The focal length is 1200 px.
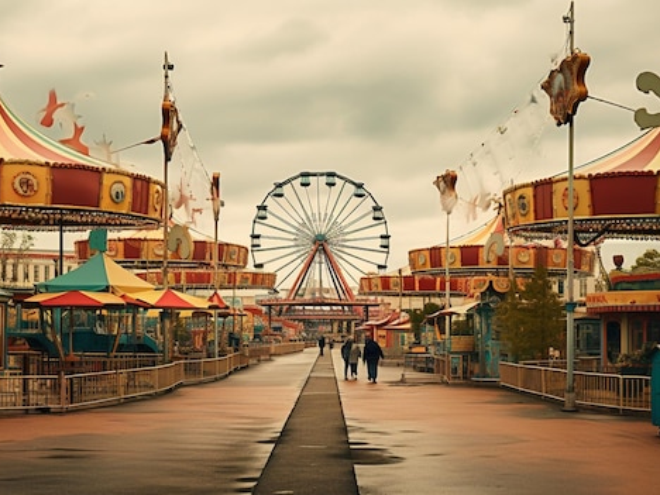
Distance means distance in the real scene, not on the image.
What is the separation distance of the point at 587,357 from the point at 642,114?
58.9 feet

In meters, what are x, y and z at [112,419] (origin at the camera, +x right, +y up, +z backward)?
(-3.96, -3.13, -21.87)

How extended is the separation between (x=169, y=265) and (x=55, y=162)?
38.5 metres

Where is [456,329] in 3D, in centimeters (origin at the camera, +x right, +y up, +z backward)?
(496, -321, -4729)

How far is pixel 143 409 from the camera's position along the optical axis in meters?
24.6

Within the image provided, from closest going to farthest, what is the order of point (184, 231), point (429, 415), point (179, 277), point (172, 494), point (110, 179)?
point (172, 494) → point (429, 415) → point (110, 179) → point (184, 231) → point (179, 277)

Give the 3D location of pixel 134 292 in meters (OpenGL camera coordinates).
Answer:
(-5.41, -1.25, -33.37)

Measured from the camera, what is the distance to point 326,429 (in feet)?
67.5

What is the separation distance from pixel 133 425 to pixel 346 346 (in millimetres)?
20959

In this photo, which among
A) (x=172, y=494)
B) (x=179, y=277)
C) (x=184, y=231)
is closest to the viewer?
(x=172, y=494)

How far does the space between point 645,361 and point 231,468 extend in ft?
47.8

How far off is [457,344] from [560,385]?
1125 cm

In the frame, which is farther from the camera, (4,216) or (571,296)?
(4,216)

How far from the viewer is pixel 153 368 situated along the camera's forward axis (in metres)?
28.9

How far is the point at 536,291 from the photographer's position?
34820 millimetres

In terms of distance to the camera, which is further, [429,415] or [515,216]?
[515,216]

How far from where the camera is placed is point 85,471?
14.2 metres

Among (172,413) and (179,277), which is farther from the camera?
(179,277)

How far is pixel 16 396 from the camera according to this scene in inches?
923

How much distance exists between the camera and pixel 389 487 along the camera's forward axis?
42.5ft

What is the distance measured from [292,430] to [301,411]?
15.8ft

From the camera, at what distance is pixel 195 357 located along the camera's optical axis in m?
46.1

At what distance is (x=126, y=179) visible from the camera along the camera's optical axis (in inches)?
1219
